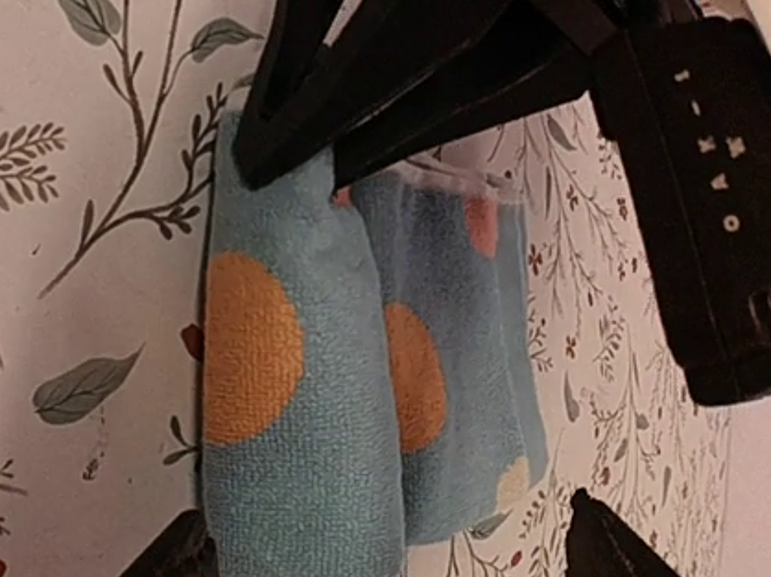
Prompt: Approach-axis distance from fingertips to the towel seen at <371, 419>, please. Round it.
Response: Around 4 centimetres forward.

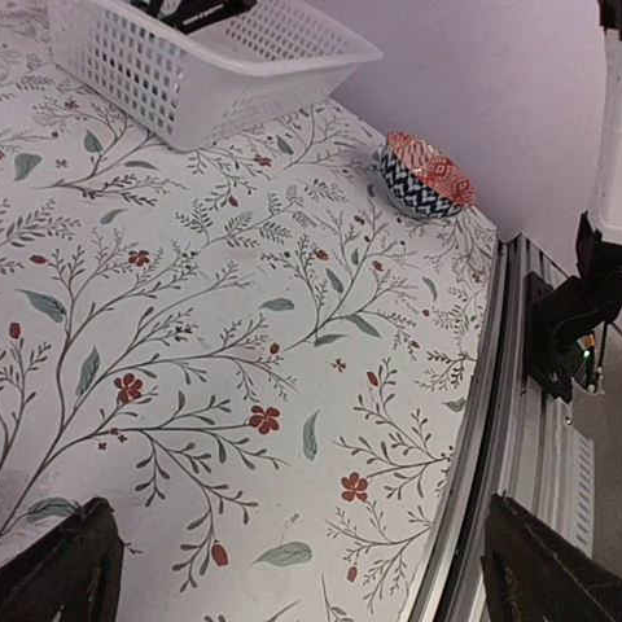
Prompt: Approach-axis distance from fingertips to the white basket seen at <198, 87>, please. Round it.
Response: Around 25 centimetres forward.

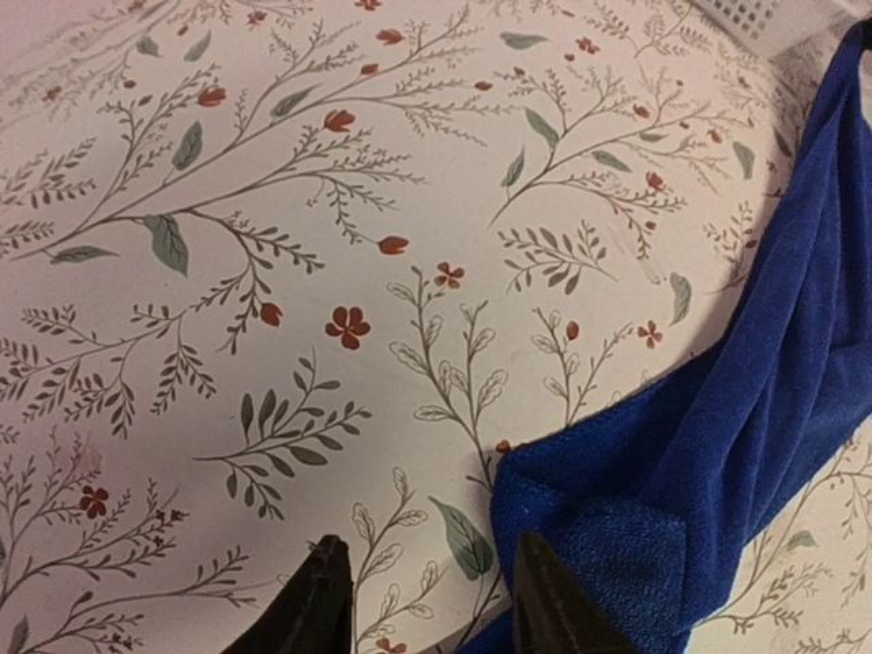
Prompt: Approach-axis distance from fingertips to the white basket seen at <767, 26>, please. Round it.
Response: Around 27 centimetres forward.

